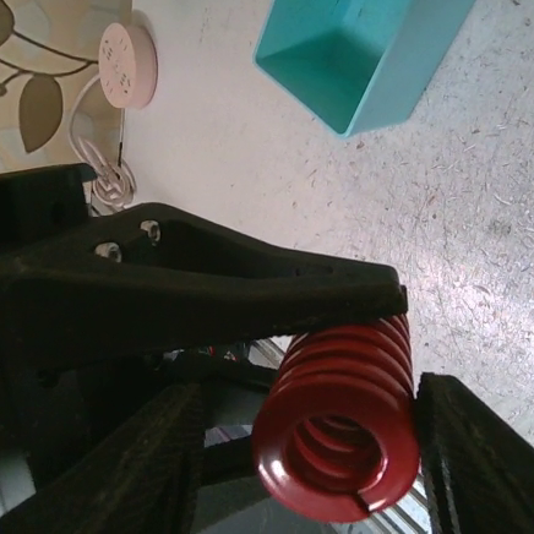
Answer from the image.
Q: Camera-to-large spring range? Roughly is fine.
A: about 96mm
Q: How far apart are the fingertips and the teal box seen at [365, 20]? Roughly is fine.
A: about 330mm
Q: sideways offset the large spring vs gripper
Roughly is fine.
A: right 7mm
